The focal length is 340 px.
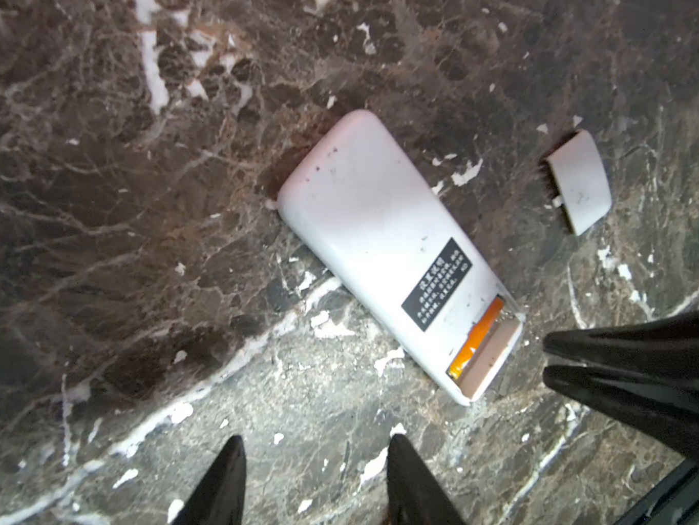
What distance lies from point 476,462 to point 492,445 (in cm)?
1.3

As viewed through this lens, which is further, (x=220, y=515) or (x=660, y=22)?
(x=660, y=22)

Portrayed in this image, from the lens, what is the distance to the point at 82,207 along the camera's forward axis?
10.7 centimetres

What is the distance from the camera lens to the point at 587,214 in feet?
0.710

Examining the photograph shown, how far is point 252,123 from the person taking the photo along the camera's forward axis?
13.1cm

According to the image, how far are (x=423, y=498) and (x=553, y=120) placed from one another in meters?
0.204

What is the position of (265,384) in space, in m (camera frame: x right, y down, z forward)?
(-0.036, 0.047, 0.142)

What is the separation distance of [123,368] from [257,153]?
3.54 inches

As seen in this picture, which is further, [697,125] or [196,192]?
[697,125]

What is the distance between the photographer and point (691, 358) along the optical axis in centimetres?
11.0

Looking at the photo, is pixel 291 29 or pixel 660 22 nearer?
pixel 291 29

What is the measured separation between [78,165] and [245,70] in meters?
0.067

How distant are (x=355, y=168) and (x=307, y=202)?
23 millimetres

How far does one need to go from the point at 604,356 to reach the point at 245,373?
0.422ft

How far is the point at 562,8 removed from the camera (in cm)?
20.1

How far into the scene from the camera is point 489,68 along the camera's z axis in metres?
0.182

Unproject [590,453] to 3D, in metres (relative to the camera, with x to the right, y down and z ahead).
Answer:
(0.155, 0.116, 0.245)

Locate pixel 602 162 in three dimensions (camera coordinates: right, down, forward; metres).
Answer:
(0.152, -0.057, 0.227)

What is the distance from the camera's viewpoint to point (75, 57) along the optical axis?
0.103 meters

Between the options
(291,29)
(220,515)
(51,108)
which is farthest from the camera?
(291,29)

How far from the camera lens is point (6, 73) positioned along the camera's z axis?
9.5 cm

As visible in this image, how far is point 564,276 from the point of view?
22.0cm

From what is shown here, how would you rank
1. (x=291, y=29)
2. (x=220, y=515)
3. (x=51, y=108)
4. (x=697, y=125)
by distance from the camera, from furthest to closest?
(x=697, y=125), (x=291, y=29), (x=51, y=108), (x=220, y=515)
